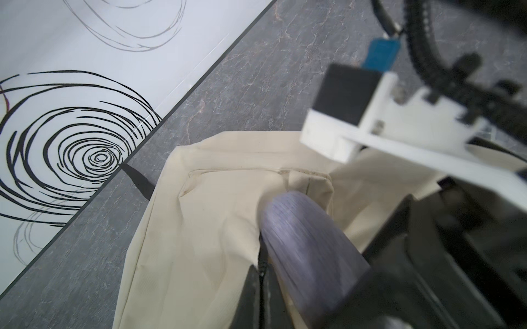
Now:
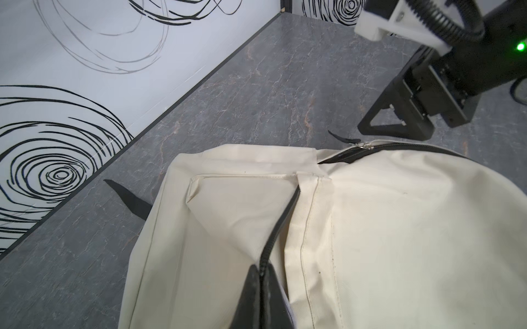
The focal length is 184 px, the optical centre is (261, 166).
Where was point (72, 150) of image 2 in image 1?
[107, 134]
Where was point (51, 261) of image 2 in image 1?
[99, 237]
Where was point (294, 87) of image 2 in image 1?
[331, 49]
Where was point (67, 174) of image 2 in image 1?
[105, 157]
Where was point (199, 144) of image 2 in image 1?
[225, 123]
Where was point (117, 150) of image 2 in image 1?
[147, 133]
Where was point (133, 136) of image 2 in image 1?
[161, 117]
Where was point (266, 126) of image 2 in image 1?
[299, 99]
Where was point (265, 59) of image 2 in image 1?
[295, 18]
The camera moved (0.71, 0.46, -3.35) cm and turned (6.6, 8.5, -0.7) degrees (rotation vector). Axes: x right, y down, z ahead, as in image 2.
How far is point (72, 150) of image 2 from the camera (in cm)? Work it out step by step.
Same point in image 1: (107, 134)
Lens distortion: small
Corrected for the turn = (107, 134) rotated by (-6.6, -8.5, 0.7) degrees = (57, 150)
Disparity in x = 57 - 72 = -15 px
Pixels from centre = 57 - 261 = -204 px
Depth = (focal length * move right - pixels from centre * move ahead) / disparity = (184 * 0.71 - (-204) * (-3.35)) / (-15) = (130.64 - 683.4) / (-15) = -552.76 / (-15) = 36.9 cm
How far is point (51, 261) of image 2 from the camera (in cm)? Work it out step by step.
Same point in image 1: (99, 237)
Lens distortion: small, but non-square pixels can throw off triangulation
Depth ≈ 31.2 cm
